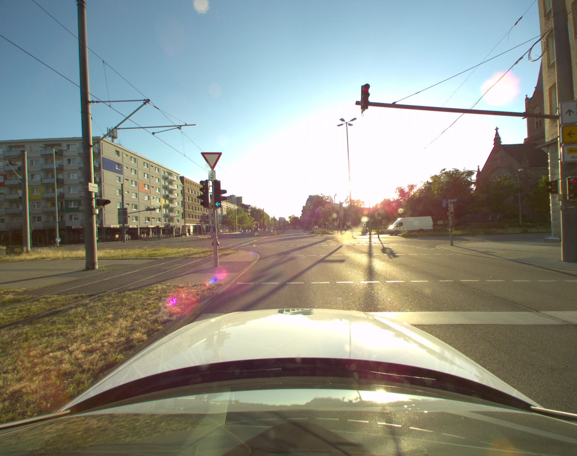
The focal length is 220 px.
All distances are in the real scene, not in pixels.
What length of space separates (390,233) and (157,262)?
108 feet

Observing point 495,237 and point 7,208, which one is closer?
point 495,237

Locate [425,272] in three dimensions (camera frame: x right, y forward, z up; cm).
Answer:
(429, 697, -147)

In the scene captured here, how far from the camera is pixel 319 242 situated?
833 inches

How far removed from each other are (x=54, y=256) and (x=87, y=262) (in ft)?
15.1

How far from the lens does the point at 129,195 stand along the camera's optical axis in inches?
1986

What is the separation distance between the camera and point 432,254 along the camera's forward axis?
11.7 metres

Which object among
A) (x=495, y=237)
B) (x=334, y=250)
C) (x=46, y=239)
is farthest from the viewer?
(x=46, y=239)

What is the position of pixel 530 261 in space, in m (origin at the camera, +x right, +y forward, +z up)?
(9.64, 8.73, -1.41)

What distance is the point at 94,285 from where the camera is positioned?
653 centimetres

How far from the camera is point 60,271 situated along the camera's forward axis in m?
8.77

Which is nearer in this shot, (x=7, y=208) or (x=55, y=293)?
(x=55, y=293)

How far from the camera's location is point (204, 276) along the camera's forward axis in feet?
22.6

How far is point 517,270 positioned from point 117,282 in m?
13.0

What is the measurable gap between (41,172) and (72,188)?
5.48 meters

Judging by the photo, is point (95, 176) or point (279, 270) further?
point (95, 176)

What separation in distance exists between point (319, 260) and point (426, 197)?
6010 cm

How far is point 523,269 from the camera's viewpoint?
7.37 meters

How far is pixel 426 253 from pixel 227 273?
10.9 meters

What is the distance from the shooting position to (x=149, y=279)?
693 centimetres

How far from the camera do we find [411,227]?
34.2 m

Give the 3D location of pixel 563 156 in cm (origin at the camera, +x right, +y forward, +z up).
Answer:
(1016, 811, 259)

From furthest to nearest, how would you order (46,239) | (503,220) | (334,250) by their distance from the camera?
(503,220)
(46,239)
(334,250)
